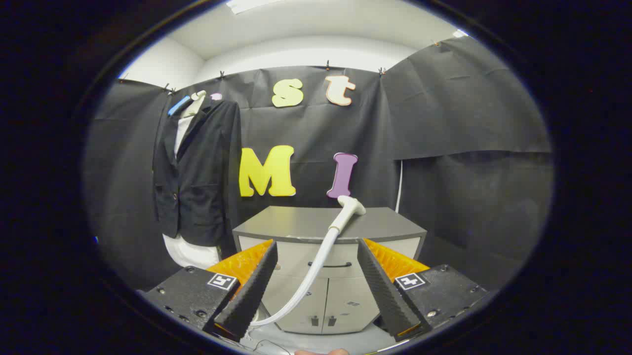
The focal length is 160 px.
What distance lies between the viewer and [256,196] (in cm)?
86.9

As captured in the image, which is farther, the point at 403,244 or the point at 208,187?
the point at 208,187

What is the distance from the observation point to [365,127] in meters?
0.876

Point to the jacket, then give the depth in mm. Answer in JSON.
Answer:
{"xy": [197, 172], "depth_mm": 417}

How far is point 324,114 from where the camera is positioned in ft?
2.815

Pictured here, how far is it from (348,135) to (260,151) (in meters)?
0.515

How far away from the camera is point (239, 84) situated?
826 mm

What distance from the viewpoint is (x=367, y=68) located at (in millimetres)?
830

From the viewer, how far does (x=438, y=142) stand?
532mm

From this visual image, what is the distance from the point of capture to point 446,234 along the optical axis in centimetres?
49.5

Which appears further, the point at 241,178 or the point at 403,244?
the point at 241,178

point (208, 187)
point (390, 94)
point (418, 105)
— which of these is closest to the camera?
point (208, 187)

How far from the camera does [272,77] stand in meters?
0.836

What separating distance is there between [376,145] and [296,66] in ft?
2.836

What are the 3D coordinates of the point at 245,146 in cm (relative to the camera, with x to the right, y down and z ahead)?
(-44.1, -22.4, 84.6)

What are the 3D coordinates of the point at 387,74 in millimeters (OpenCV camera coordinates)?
(446, -810, 752)

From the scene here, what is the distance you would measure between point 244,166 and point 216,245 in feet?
1.844

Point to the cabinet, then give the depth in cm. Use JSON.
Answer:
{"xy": [296, 221], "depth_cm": 50.4}

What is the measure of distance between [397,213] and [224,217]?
63.8 cm
